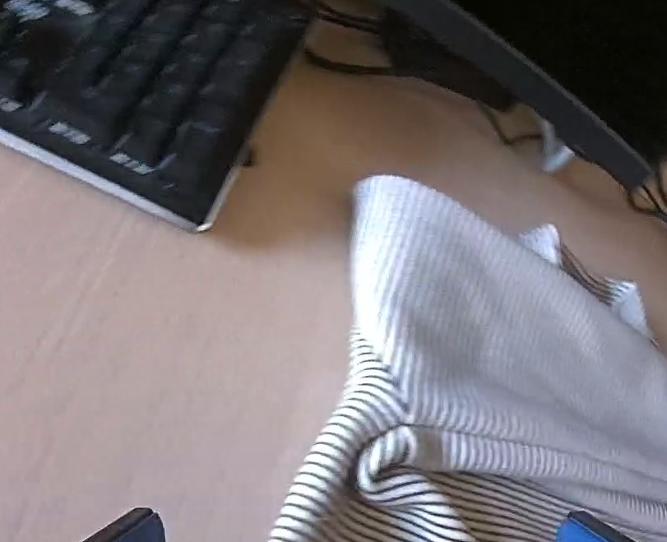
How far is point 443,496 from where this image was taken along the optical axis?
0.21m

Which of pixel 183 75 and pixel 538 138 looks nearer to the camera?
pixel 183 75

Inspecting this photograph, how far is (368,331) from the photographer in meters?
0.23

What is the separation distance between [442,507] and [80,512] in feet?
0.42

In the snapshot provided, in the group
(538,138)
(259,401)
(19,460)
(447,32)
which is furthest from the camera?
(538,138)

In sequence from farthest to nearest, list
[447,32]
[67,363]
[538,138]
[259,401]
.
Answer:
[538,138] → [447,32] → [259,401] → [67,363]

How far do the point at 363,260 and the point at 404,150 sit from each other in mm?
127

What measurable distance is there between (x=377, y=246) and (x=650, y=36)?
15.9 cm

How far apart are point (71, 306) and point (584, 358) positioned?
23.5cm

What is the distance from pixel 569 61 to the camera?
0.837ft

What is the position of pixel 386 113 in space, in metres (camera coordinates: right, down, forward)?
(0.032, -0.100, 0.375)

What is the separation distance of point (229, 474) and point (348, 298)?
10.2 cm

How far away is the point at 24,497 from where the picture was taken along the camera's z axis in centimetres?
16.4

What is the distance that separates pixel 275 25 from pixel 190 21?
4.1 cm

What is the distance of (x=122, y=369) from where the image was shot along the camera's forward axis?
204mm

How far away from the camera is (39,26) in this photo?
0.22 meters

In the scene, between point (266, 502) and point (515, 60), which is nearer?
point (266, 502)

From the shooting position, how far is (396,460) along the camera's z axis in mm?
207

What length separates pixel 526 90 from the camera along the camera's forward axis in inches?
10.59

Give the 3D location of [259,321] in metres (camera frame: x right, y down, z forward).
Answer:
(-0.030, 0.020, 0.244)

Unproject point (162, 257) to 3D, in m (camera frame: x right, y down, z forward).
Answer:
(-0.068, -0.007, 0.237)

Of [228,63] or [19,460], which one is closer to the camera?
[19,460]

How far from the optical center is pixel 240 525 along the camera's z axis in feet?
0.64
